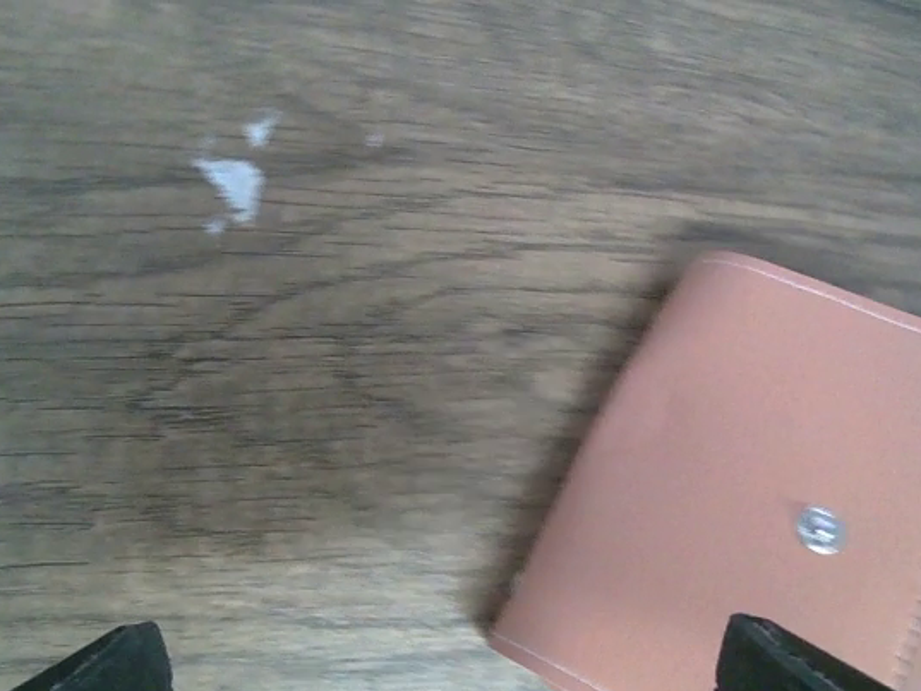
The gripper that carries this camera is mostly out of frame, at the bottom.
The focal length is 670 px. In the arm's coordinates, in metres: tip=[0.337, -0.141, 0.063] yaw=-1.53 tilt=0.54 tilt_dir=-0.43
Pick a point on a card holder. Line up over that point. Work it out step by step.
Card holder: at (779, 467)
Spot straight below the gripper: (379, 586)
Error right in the picture ~ 0.081 m
Error up in the picture ~ 0.025 m
Picture right, in the arm's axes = (cos(yaw), sin(yaw)) = (cos(-1.53), sin(-1.53)) = (0.041, -0.999)
Picture up, in the arm's axes = (-sin(yaw), cos(yaw)) = (0.999, 0.041)
Move = error right * picture right + error up * picture up = 0.081 * (0.041, -0.999) + 0.025 * (0.999, 0.041) = (0.028, -0.080) m
New position = tip + move = (0.337, -0.141) + (0.028, -0.080) = (0.365, -0.221) m
Length of the move = sqrt(0.028**2 + (-0.080)**2) = 0.085 m
Lined up to begin with (within 0.02 m)? 0.085 >= 0.02, so no
